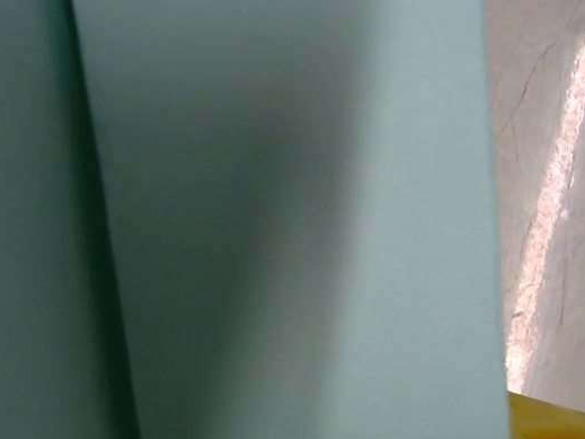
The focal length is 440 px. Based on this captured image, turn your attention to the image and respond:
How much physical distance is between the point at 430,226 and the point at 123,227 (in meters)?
0.032

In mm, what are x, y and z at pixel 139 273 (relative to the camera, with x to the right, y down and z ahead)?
(-16, 6, 45)

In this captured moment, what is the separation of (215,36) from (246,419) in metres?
0.040

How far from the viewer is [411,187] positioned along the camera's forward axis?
0.047 meters

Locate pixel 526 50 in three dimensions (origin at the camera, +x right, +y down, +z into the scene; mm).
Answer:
(74, -53, 140)

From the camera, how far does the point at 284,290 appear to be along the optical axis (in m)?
0.046

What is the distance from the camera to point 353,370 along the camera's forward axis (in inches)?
1.85

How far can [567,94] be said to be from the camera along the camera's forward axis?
0.458ft

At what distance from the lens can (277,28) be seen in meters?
0.045

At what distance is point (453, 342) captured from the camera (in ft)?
0.156

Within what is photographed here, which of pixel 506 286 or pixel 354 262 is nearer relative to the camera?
pixel 354 262

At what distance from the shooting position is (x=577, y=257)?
5.63 inches

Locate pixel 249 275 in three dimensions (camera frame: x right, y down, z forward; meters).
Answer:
(-0.004, 0.006, 0.046)

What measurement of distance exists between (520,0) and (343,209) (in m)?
0.132

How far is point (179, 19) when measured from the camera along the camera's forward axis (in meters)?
0.044

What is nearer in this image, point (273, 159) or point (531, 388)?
point (273, 159)

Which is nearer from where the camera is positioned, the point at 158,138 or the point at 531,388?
the point at 158,138

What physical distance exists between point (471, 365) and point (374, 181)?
0.075ft

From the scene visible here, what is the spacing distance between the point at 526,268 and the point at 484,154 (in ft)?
0.380

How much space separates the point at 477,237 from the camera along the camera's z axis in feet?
0.154

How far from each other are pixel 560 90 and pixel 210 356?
0.144 meters
